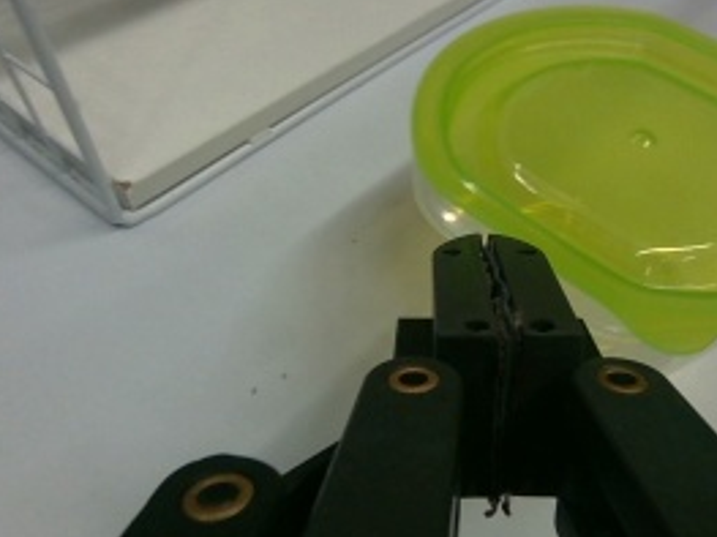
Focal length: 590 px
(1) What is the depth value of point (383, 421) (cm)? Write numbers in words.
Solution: six centimetres
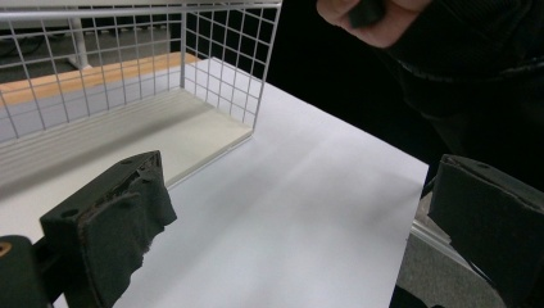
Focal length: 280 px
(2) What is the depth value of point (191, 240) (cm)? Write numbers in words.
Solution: twenty-seven centimetres
